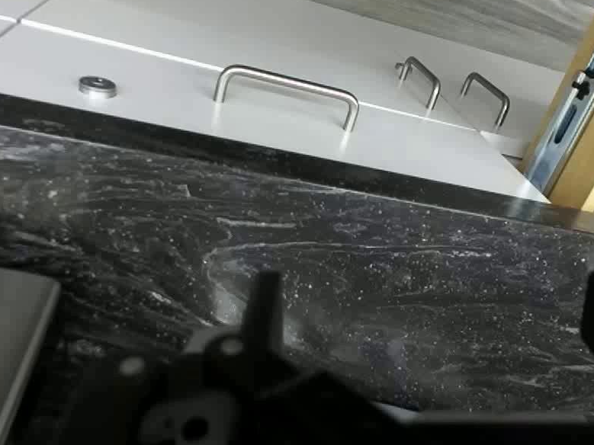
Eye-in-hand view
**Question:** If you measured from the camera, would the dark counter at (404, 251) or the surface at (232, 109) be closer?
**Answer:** For the dark counter at (404, 251) versus the surface at (232, 109), closer to the camera is the dark counter at (404, 251).

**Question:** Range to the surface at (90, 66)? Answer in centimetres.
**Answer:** The surface at (90, 66) has a depth from the camera of 44.2 cm.

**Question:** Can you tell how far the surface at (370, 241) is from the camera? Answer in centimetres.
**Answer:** The distance between the camera and the surface at (370, 241) comes out to 34.3 cm.

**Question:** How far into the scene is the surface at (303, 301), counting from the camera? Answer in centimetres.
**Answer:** The camera sees the surface at (303, 301) at a depth of 36.2 cm.

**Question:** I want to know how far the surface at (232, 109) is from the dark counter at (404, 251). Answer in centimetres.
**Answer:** The estimated distance from the dark counter at (404, 251) to the surface at (232, 109) is 17.8 cm.

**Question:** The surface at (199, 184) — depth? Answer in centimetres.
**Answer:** From the lens, the surface at (199, 184) is about 31.4 cm away.

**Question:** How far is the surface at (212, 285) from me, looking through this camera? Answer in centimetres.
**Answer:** The surface at (212, 285) is at a depth of 34.8 cm.

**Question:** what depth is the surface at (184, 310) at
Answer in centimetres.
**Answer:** The distance from the camera to the surface at (184, 310) is 35.5 cm.

